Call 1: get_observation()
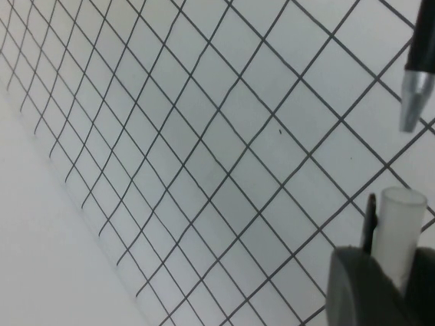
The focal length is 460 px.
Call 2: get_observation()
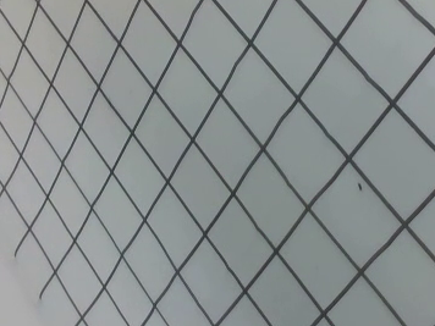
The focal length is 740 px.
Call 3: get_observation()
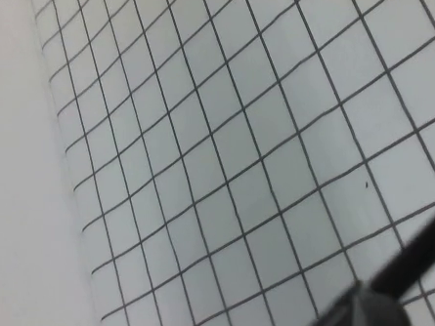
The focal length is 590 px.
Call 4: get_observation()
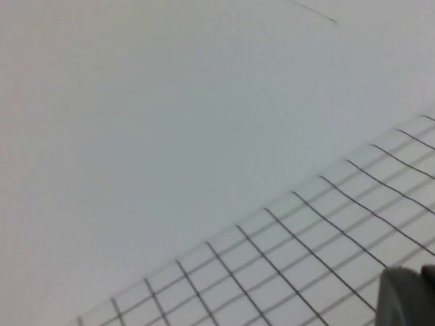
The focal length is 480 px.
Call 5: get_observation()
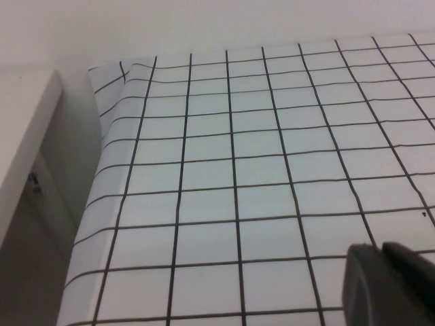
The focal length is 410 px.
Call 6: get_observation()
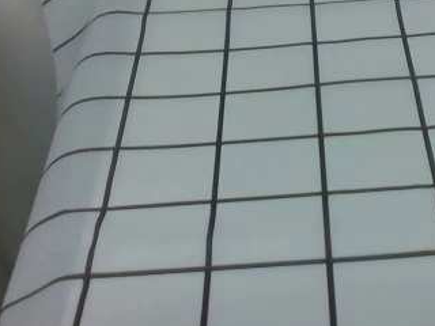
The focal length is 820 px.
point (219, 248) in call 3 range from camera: 0.497 m
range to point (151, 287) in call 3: 0.544 m
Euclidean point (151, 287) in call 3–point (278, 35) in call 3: 0.253 m
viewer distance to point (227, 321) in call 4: 0.543 m
